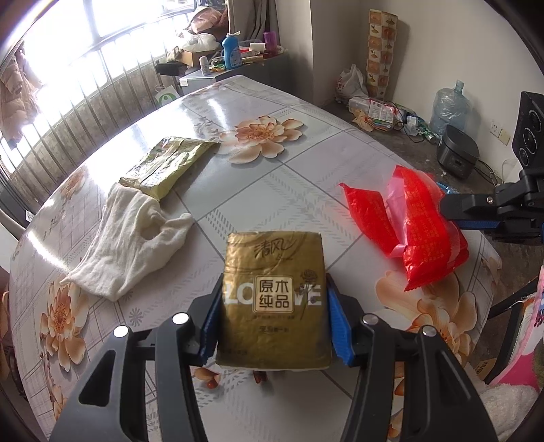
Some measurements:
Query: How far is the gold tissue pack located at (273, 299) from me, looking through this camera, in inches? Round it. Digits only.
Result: 4
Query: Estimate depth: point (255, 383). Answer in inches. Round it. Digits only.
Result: 4
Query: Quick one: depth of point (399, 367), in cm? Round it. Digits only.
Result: 9
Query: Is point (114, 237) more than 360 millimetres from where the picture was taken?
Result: No.
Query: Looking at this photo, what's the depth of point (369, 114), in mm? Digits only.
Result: 1056
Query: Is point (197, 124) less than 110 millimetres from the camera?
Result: No.
